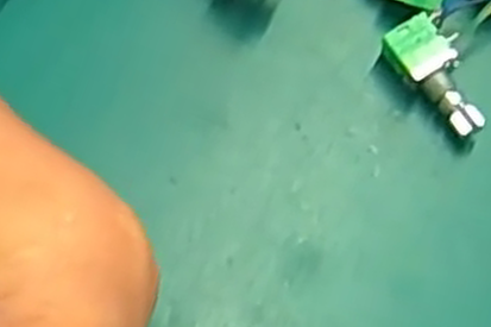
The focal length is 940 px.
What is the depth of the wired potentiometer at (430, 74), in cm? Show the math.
Edge pixels: (394, 27), (484, 127)
Real size ≈ 3.1 cm
Apparent size = √((484 - 394)² + (127 - 27)²) = 135 px
Distance = focal length · real size / apparent size = 940 · 3.1 / 135 = 21.6 cm
